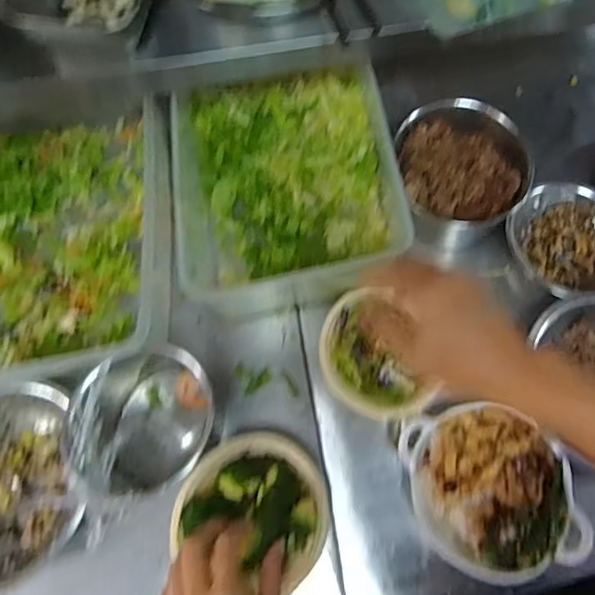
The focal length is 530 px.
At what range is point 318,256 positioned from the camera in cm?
67.7

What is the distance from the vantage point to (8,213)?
2.476 ft

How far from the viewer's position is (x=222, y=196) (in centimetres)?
72.0

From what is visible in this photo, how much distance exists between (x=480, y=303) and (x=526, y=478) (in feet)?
0.931

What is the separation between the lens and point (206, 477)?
61.9cm

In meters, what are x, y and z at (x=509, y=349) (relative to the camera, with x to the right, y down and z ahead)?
(0.148, 0.036, 0.360)

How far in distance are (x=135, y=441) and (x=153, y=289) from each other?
0.176 metres

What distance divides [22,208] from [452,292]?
606mm

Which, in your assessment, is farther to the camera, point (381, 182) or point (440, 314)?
point (381, 182)

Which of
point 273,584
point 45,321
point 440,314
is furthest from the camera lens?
point 45,321

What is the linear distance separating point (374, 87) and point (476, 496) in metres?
0.471

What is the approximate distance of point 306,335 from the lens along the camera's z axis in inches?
27.57

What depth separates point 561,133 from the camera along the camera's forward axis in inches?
28.85

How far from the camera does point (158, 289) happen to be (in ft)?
2.060

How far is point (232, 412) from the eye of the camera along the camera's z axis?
0.669 metres

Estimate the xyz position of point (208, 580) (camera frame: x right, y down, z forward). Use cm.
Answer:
(-6.3, 22.4, 51.8)

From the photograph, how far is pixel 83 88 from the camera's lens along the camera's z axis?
75.0cm

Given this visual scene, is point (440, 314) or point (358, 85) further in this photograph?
point (358, 85)

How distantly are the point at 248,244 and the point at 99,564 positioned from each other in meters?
0.352

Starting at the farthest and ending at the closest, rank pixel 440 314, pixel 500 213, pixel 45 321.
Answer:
pixel 45 321
pixel 500 213
pixel 440 314

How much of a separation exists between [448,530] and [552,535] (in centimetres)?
10.3

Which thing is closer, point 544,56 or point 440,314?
point 440,314

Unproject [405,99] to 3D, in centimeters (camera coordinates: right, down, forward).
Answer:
(17.2, -31.5, 78.7)
